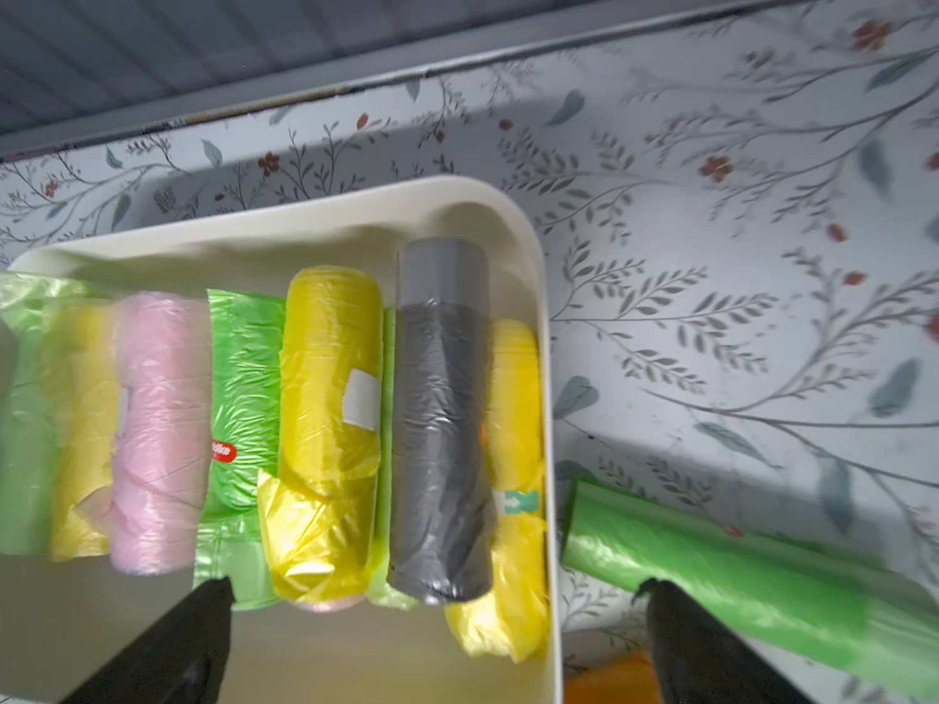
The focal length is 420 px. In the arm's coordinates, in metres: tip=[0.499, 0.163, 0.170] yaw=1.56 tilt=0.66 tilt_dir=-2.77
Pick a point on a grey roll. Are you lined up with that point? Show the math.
Grey roll: at (442, 453)
Where the gripper would land, going straight down: (507, 515)
Error right in the image: about -0.022 m
Error up in the image: about 0.029 m
Image right, in the arm's axes = (cos(yaw), sin(yaw)) = (cos(1.56), sin(1.56)) = (0.011, 1.000)
Image up, in the arm's axes = (-sin(yaw), cos(yaw)) = (-1.000, 0.011)
Move = error right * image right + error up * image up = -0.022 * (0.011, 1.000) + 0.029 * (-1.000, 0.011) = (-0.029, -0.022) m
Goal = tip + move = (0.499, 0.163) + (-0.029, -0.022) = (0.470, 0.141) m
Distance to move = sqrt((-0.029)^2 + (-0.022)^2) = 0.036 m
Lined up (within 0.02 m)? 0.036 >= 0.02, so no
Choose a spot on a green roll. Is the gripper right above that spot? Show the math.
Green roll: at (756, 595)
Where the gripper would land, going straight down: (507, 515)
Error right in the image: about 0.106 m
Error up in the image: about -0.028 m
Image right, in the arm's axes = (cos(yaw), sin(yaw)) = (cos(1.56), sin(1.56)) = (0.011, 1.000)
Image up, in the arm's axes = (-sin(yaw), cos(yaw)) = (-1.000, 0.011)
Move = error right * image right + error up * image up = 0.106 * (0.011, 1.000) + (-0.028) * (-1.000, 0.011) = (0.029, 0.106) m
Goal = tip + move = (0.499, 0.163) + (0.029, 0.106) = (0.528, 0.269) m
Distance to move = sqrt(0.029^2 + 0.106^2) = 0.110 m
Lined up (within 0.02 m)? 0.110 >= 0.02, so no
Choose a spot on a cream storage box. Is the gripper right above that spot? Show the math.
Cream storage box: at (276, 223)
Where the gripper would land, going straight down: (507, 515)
Error right in the image: about -0.123 m
Error up in the image: about 0.142 m
Image right, in the arm's axes = (cos(yaw), sin(yaw)) = (cos(1.56), sin(1.56)) = (0.011, 1.000)
Image up, in the arm's axes = (-sin(yaw), cos(yaw)) = (-1.000, 0.011)
Move = error right * image right + error up * image up = -0.123 * (0.011, 1.000) + 0.142 * (-1.000, 0.011) = (-0.143, -0.121) m
Goal = tip + move = (0.499, 0.163) + (-0.143, -0.121) = (0.356, 0.042) m
Distance to move = sqrt((-0.143)^2 + (-0.121)^2) = 0.187 m
Lined up (within 0.02 m)? 0.187 >= 0.02, so no
